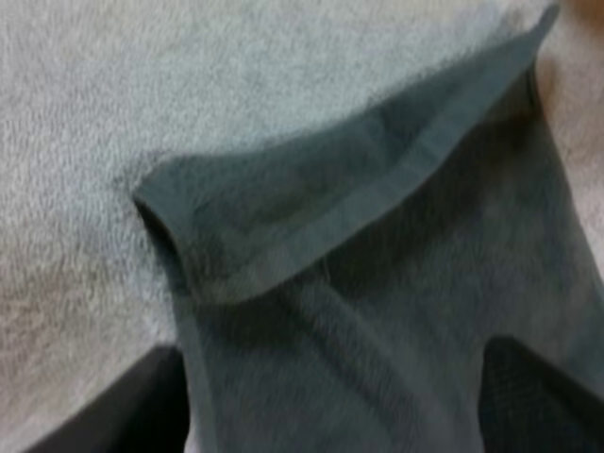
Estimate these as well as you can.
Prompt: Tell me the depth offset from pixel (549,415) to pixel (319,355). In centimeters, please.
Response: 19.1cm.

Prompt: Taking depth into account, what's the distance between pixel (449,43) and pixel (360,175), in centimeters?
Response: 10.4cm.

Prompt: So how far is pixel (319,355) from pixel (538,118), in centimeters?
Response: 21.1cm.

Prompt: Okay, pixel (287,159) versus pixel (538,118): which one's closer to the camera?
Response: Pixel (287,159).

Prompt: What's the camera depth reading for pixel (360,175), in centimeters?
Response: 29.3cm.

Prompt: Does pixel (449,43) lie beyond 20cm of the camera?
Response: Yep.

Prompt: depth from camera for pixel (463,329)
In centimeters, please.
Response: 31.6cm.

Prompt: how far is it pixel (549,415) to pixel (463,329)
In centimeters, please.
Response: 24.2cm.

